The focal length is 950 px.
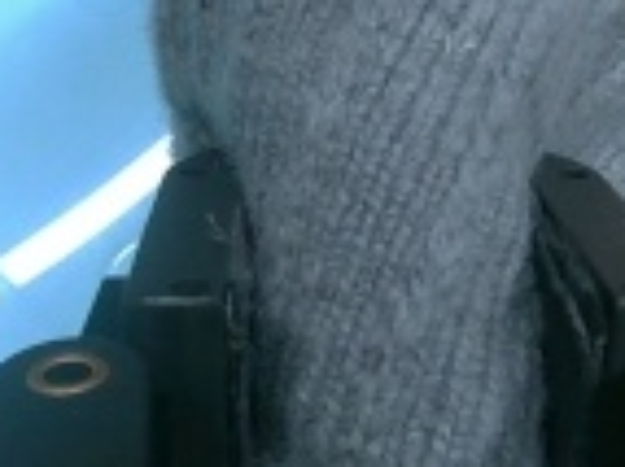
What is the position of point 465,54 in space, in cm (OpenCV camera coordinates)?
(1.4, -1.7, 8.9)

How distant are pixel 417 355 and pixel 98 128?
0.443 feet

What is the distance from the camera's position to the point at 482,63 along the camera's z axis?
89 mm

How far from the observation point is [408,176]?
8.7 cm

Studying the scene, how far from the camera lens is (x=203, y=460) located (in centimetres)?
7.9

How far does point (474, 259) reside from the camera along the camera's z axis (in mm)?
86

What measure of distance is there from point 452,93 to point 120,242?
0.391 feet

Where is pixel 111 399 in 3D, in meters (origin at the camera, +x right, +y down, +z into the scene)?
(-0.015, 0.012, 0.070)

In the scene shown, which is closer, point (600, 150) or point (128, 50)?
point (600, 150)

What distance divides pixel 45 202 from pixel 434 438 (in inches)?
5.21

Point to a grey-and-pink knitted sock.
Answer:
(478, 50)

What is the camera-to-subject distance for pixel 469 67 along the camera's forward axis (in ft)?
0.291

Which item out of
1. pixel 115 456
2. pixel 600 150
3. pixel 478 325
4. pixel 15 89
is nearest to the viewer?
pixel 115 456

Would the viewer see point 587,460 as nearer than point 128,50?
Yes

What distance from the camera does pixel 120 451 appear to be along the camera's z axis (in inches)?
2.55

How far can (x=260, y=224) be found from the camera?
9.1cm

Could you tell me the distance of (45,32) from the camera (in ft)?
0.689

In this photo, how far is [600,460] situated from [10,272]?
5.44 inches
